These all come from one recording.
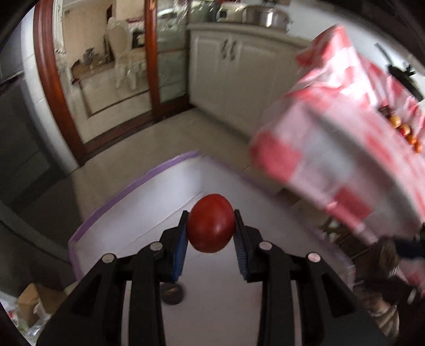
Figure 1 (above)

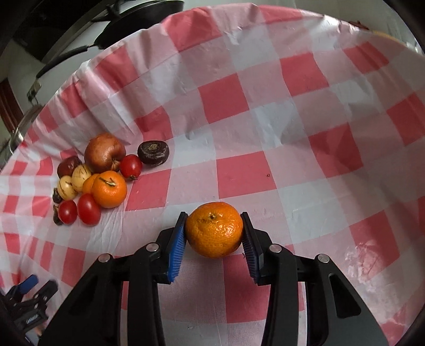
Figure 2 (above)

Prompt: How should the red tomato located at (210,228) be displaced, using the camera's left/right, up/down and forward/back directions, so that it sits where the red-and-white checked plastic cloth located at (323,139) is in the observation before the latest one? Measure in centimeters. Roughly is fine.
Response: 12 cm right, then 7 cm up, then 4 cm forward.

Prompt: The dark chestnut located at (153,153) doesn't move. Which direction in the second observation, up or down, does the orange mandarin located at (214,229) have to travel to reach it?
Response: Up.

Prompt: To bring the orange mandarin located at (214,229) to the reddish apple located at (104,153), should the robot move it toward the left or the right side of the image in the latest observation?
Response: Left.

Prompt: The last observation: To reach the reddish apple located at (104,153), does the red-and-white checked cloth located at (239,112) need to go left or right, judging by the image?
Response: Left.

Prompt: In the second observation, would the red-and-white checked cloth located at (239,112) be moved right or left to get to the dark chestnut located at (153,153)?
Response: Left.

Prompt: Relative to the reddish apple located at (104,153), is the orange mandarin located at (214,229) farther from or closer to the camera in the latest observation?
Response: Closer.

